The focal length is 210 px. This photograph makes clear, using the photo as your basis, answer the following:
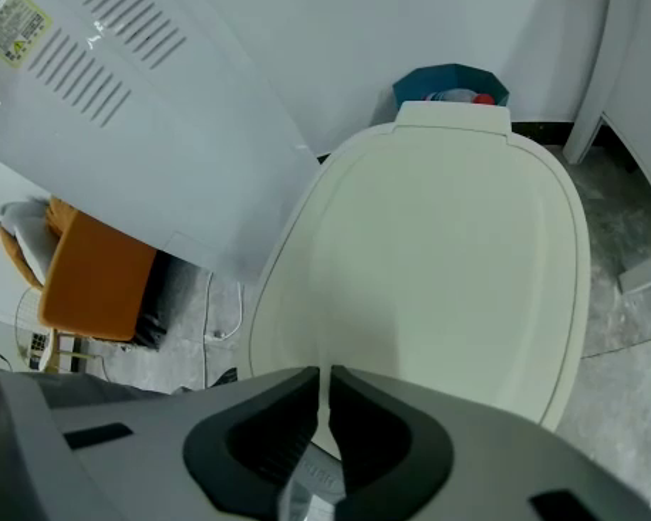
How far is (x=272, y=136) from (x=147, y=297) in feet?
3.60

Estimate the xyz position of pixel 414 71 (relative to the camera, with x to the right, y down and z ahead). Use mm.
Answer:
(183, -399, 343)

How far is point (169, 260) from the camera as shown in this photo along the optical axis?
0.96m

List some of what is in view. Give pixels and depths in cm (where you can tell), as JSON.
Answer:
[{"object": "small blue waste bin", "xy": [447, 83], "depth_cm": 34.3}, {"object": "orange seat", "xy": [103, 274]}, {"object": "cream trash bin lid", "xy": [444, 259]}]

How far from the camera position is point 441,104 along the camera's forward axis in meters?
0.14

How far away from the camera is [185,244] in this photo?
0.976 ft

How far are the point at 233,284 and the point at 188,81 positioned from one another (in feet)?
2.05

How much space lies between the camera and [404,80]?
35.4 centimetres

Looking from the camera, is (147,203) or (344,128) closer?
(147,203)

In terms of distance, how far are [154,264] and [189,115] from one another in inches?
42.20

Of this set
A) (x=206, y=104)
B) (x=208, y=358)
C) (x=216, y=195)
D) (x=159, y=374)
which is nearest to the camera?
(x=206, y=104)

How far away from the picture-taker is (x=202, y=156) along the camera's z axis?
0.24 m

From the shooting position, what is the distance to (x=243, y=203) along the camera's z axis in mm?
320

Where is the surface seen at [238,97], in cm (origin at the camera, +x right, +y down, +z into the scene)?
(-11.3, -20.8, 22.5)

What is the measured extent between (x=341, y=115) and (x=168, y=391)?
3.873ft

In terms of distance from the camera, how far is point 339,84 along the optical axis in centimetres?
40.7

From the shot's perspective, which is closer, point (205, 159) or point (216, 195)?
point (205, 159)

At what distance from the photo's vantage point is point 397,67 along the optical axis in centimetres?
35.1
